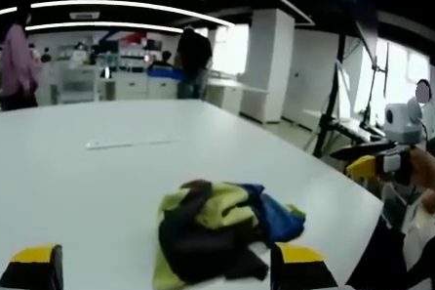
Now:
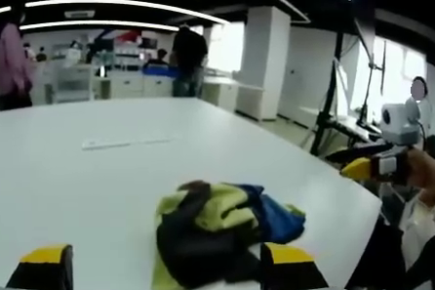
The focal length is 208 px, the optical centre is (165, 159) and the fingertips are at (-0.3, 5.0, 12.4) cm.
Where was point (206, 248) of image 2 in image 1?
[206, 245]
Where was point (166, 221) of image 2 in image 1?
[168, 217]
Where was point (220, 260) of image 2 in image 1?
[221, 256]
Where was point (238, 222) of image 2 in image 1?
[238, 220]
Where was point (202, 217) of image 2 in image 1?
[203, 214]
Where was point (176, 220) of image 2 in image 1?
[178, 217]
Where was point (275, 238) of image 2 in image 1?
[275, 237]
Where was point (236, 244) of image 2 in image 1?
[236, 242]
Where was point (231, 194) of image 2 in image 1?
[232, 193]
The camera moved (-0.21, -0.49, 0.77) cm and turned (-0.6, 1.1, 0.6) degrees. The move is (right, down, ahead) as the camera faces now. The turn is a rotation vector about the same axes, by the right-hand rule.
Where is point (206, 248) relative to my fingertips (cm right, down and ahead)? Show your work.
Same point in image 1: (206, 245)
Lens distortion: small
With the camera's turn undone = (206, 245) rotated by (0.6, -1.1, -0.6) degrees = (203, 242)
Disparity in y = 242 - 248 = -6 px, too small to triangulate
Depth ≈ 22.0 cm
Right of the camera ≈ 4.7 cm
Down from the camera ≈ 10.3 cm
Offset = (right, down, depth) - fingertips = (4.7, 10.3, 22.0) - (-0.3, 5.0, 12.4) = (5.0, 5.3, 9.6) cm
If I closed now, would that point be between the fingertips? no
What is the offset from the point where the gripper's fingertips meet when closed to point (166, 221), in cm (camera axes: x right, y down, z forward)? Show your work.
Same point in image 1: (168, 217)
Lens distortion: small
With the camera's turn undone = (168, 217) rotated by (0.6, -1.1, -0.6) degrees = (165, 215)
Disparity in y = 215 - 221 = -6 px, too small to triangulate
Depth ≈ 23.2 cm
Right of the camera ≈ 0.1 cm
Down from the camera ≈ 7.1 cm
Offset = (right, down, depth) - fingertips = (0.1, 7.1, 23.2) - (-0.3, 5.0, 12.4) = (0.4, 2.1, 10.8) cm
If I closed now, would that point be between the fingertips? no
